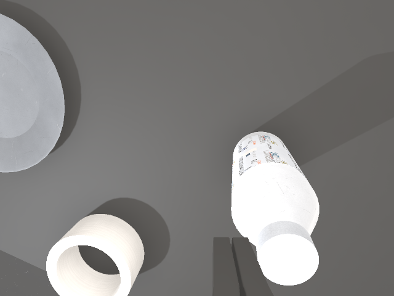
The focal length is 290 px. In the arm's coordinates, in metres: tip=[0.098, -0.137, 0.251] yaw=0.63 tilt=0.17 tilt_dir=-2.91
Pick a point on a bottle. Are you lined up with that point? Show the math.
Bottle: pixel (275, 208)
Spot straight below the gripper: (233, 138)
Error right in the image ≈ 0.024 m
Error up in the image ≈ -0.005 m
Image right, in the arm's axes = (cos(yaw), sin(yaw)) = (cos(0.63), sin(0.63)) = (0.808, 0.589)
Image up, in the arm's axes = (-sin(yaw), cos(yaw)) = (-0.589, 0.808)
Move = error right × image right + error up × image up = 0.024 × (0.808, 0.589) + (-0.005) × (-0.589, 0.808) = (0.022, 0.010) m
Goal = tip + move = (0.098, -0.137) + (0.022, 0.010) = (0.120, -0.127) m
Length of the move = √(0.022² + 0.010²) = 0.024 m
Lined up (within 0.02 m)? 0.024 ≥ 0.02, so no
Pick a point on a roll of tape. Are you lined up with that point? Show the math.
Roll of tape: pixel (105, 238)
Spot straight below the gripper: (233, 138)
Error right in the image ≈ -0.133 m
Error up in the image ≈ -0.109 m
Image right, in the arm's axes = (cos(yaw), sin(yaw)) = (cos(0.63), sin(0.63)) = (0.808, 0.589)
Image up, in the arm's axes = (-sin(yaw), cos(yaw)) = (-0.589, 0.808)
Move = error right × image right + error up × image up = -0.133 × (0.808, 0.589) + (-0.109) × (-0.589, 0.808) = (-0.043, -0.166) m
Goal = tip + move = (0.098, -0.137) + (-0.043, -0.166) = (0.055, -0.303) m
Length of the move = √((-0.043)² + (-0.166)²) = 0.171 m
Lined up (within 0.02 m)? 0.171 ≥ 0.02, so no
